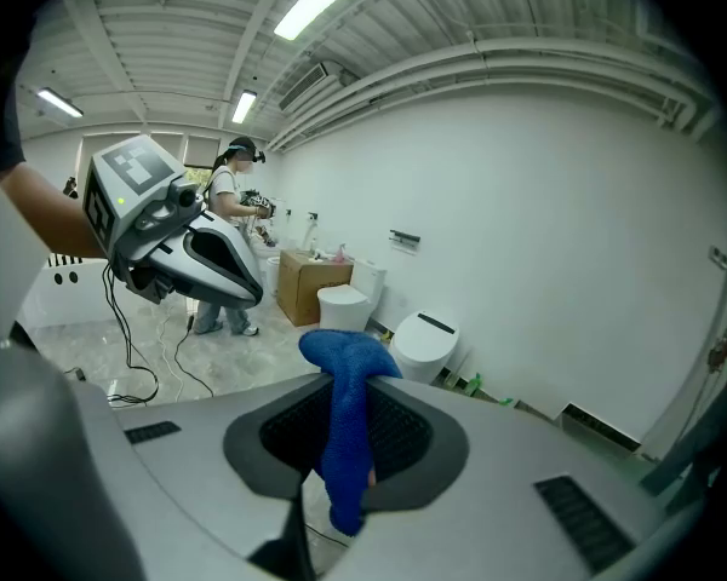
the spot at pixel <326, 298> camera distance (feet)	5.2
the spot at pixel <479, 380> compared to the spot at pixel <371, 306>, nearer	spot at pixel <479, 380>
distance from camera to the spot at pixel <494, 164> (feet)	3.5
the spot at pixel <278, 126> minus the spot at pixel <343, 317> depth (feet)	3.2
depth reading for the spot at pixel <408, 301> (feet)	5.8
